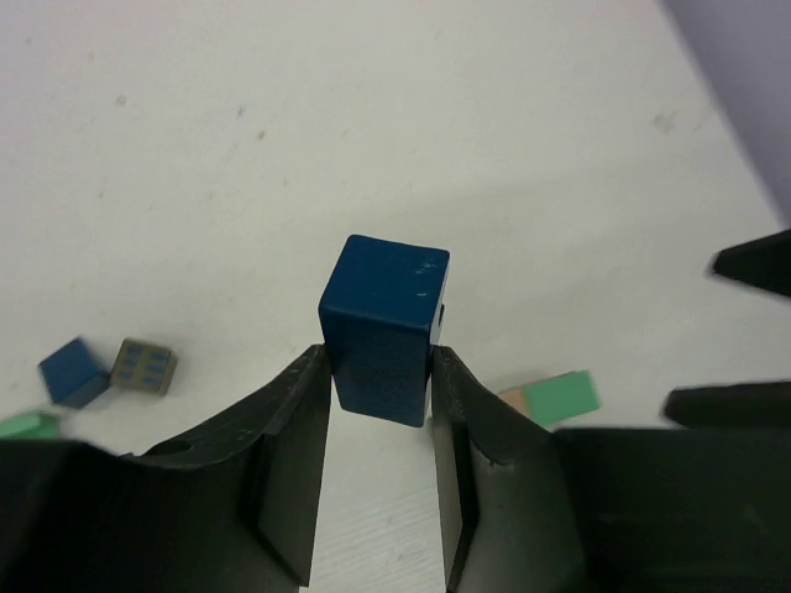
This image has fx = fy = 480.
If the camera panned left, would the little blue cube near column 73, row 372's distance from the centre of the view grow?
No.

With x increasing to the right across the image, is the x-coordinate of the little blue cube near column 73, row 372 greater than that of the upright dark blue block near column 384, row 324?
No.

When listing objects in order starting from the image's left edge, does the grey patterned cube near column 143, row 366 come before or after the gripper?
Before.

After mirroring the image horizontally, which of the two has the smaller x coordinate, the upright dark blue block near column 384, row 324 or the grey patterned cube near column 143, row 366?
The upright dark blue block.

